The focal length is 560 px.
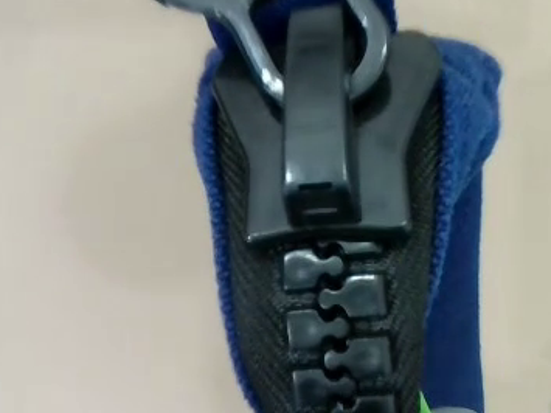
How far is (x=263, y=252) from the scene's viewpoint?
0.236 ft

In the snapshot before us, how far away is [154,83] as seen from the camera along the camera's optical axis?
31.3 centimetres

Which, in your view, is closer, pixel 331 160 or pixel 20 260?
pixel 331 160

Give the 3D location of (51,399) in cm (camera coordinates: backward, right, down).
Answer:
(-39.1, -17.3, 14.5)

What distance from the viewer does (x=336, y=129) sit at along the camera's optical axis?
0.069 metres

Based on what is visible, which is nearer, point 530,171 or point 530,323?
point 530,171

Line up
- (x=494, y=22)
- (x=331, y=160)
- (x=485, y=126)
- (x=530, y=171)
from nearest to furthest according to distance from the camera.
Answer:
(x=331, y=160)
(x=485, y=126)
(x=494, y=22)
(x=530, y=171)

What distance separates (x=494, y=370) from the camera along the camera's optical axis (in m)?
0.388

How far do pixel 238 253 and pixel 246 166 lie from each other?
12mm

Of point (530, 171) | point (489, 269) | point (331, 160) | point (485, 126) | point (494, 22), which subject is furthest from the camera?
point (489, 269)

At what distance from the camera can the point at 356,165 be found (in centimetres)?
7.0

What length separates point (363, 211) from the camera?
0.222ft

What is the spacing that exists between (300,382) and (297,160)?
28mm

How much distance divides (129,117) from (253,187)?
264 mm

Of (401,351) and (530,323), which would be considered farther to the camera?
(530,323)

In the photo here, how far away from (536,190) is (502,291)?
2.95 inches

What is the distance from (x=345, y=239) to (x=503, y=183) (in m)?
0.302

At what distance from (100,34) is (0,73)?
6.8cm

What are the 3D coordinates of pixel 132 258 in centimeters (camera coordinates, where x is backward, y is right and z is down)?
(-35.1, -9.1, 3.2)

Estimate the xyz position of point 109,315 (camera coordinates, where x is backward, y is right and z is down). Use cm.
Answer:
(-36.5, -11.3, 7.3)

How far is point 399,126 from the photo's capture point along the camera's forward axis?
0.076 m

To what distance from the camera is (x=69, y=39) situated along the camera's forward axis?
30.2 cm

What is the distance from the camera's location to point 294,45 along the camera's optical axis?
0.254 feet
